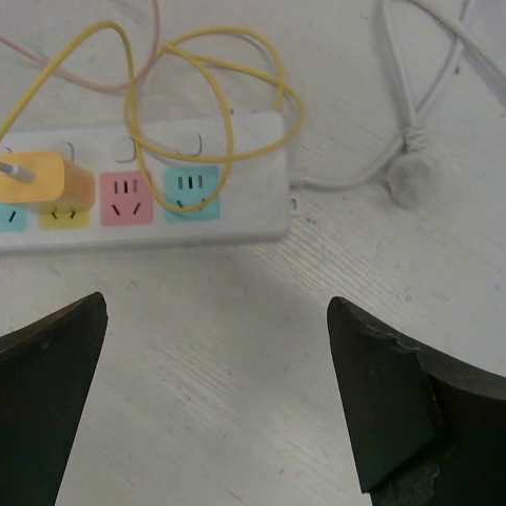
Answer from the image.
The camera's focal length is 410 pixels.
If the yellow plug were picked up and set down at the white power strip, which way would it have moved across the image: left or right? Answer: right
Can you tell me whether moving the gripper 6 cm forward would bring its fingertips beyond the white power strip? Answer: no
